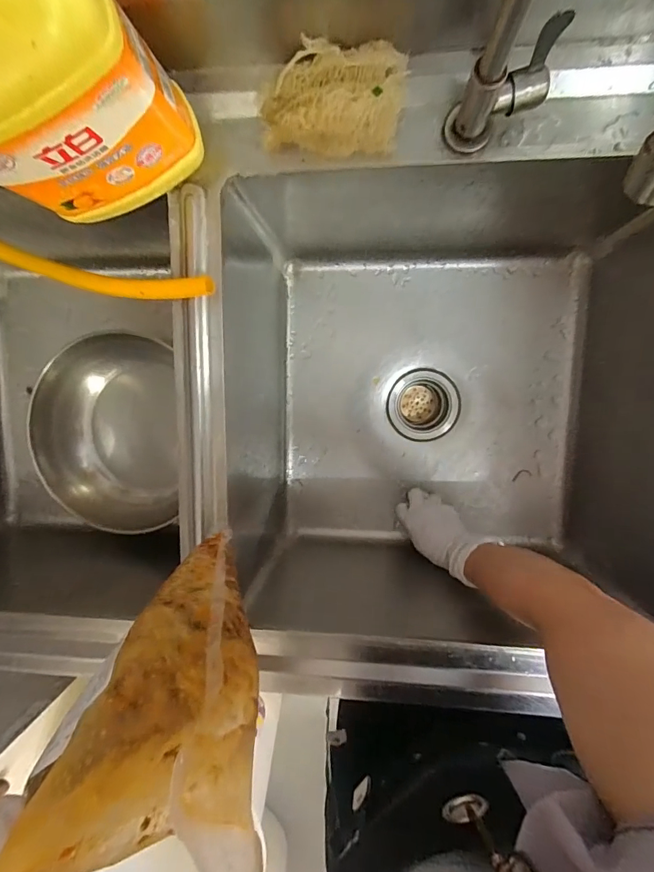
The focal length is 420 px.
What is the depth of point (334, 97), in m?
0.33
